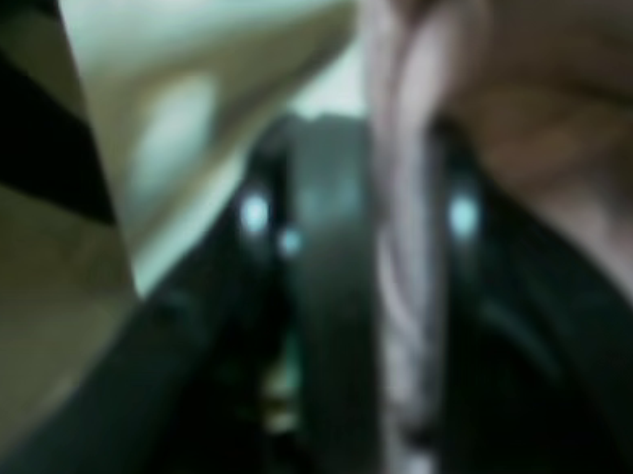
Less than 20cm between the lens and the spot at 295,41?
No
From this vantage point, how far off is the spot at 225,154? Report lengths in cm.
About 25.6cm
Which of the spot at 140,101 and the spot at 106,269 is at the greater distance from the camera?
The spot at 106,269
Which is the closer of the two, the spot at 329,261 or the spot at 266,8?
The spot at 329,261
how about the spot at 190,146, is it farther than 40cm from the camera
No
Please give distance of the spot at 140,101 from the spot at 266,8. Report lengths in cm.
About 5.2cm
